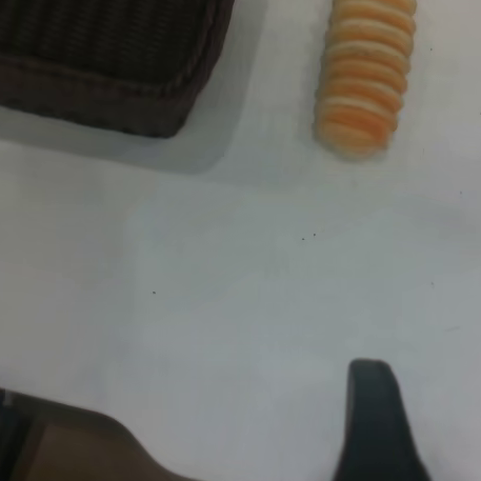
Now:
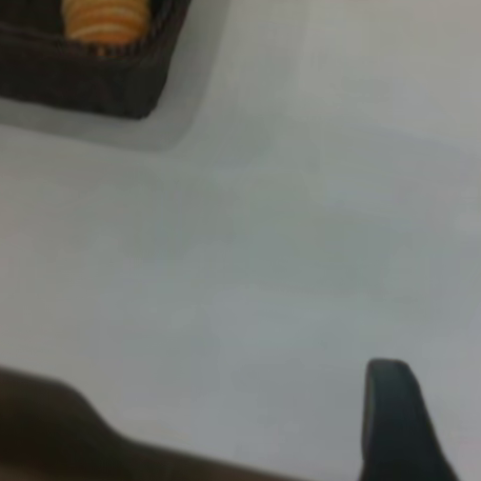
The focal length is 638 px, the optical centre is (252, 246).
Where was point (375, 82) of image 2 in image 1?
[415, 92]
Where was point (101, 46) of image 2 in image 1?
[128, 82]
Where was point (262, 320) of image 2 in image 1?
[296, 353]
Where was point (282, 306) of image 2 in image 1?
[316, 339]
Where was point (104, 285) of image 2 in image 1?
[138, 316]
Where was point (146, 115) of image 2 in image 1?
[174, 133]
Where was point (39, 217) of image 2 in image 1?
[71, 245]
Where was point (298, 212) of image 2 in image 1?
[332, 237]
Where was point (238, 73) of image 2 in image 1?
[270, 84]
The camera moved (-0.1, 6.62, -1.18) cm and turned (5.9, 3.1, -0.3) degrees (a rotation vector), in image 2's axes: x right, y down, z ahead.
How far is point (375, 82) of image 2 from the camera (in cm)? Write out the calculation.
Same point in image 1: (415, 92)
Lens distortion: small
Corrected for the turn = (415, 92) rotated by (-5.9, -3.1, 0.3) degrees = (377, 162)
Shift in y = 162 − 82 = 80 px
Pixels from centre = 162 − 246 = -84 px
Depth = (focal length × move down − pixels from centre × move ahead) / shift = (638 × 6.62 − (-84) × (-1.18)) / 80 = (4223.56 − 99.12) / 80 = 4124.44 / 80 = 51.6 cm
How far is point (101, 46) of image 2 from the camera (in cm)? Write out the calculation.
Same point in image 1: (128, 82)
Lens distortion: small
Corrected for the turn = (128, 82) rotated by (-5.9, -3.1, 0.3) degrees = (95, 148)
Shift in y = 148 − 46 = 102 px
Pixels from centre = 148 − 246 = -98 px
Depth = (focal length × move down − pixels from centre × move ahead) / shift = (638 × 6.62 − (-98) × (-1.18)) / 102 = (4223.56 − 115.64) / 102 = 4107.92 / 102 = 40.3 cm
